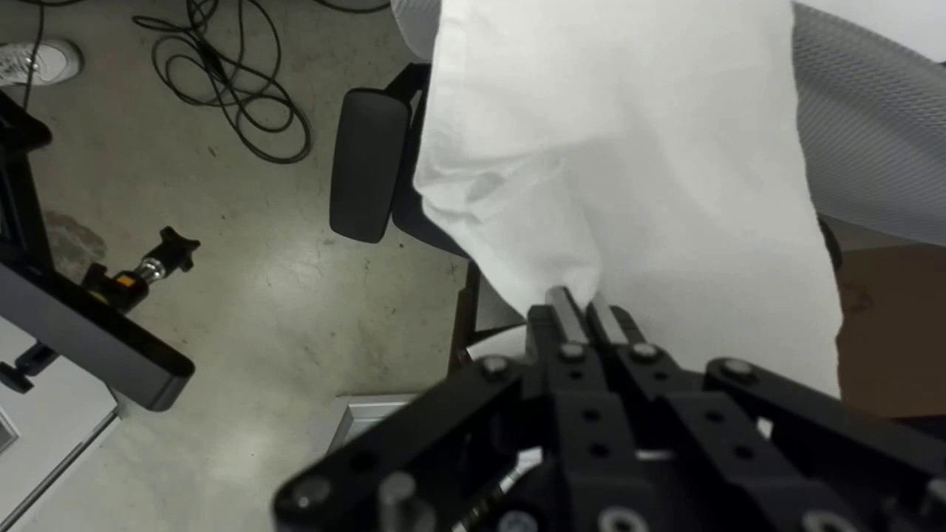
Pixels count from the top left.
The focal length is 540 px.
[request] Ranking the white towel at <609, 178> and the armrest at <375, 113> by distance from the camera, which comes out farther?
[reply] I'd go with the armrest.
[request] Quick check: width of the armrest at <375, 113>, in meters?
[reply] 0.096 meters
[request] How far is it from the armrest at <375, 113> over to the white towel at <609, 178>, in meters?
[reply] Around 0.615 meters, point to point.
